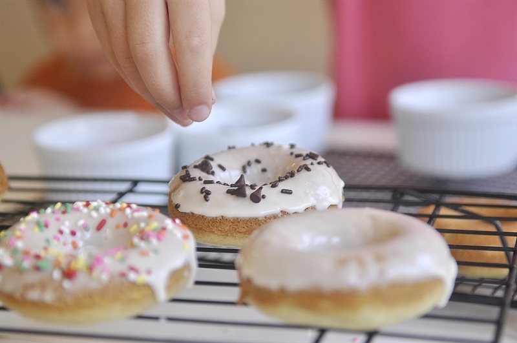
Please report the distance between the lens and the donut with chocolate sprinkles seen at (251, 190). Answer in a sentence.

The estimated depth of the donut with chocolate sprinkles seen at (251, 190) from the camera is 393 mm.

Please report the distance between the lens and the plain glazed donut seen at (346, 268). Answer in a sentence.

The estimated depth of the plain glazed donut seen at (346, 268) from the camera is 317 mm.

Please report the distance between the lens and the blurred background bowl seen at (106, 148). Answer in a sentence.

The estimated depth of the blurred background bowl seen at (106, 148) from the camera is 533 mm.

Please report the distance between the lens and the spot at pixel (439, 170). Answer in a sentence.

The estimated depth of the spot at pixel (439, 170) from the camera is 556 mm.

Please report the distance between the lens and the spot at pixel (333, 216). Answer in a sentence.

The estimated depth of the spot at pixel (333, 216) from the camera is 354 mm.

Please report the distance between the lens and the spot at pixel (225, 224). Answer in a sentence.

The estimated depth of the spot at pixel (225, 224) from the camera is 386 mm.

